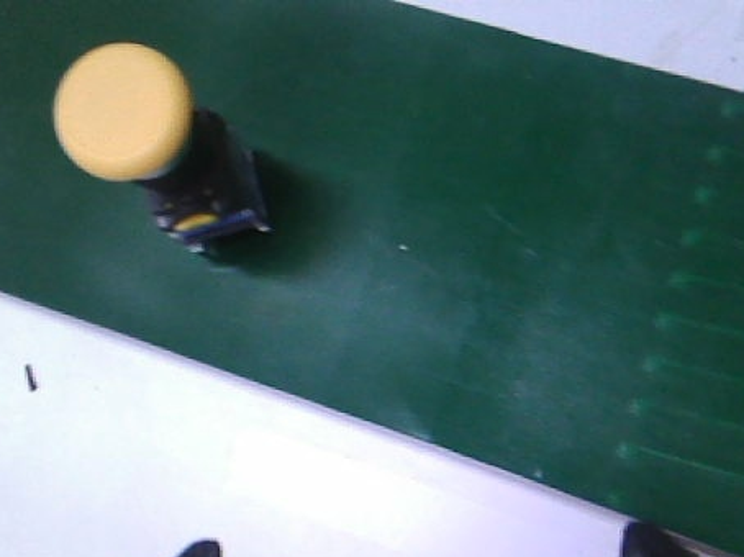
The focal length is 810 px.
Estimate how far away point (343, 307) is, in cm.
28.2
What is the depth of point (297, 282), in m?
0.286
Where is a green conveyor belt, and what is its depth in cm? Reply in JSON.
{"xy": [646, 290], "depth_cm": 26.9}
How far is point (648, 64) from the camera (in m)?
0.350
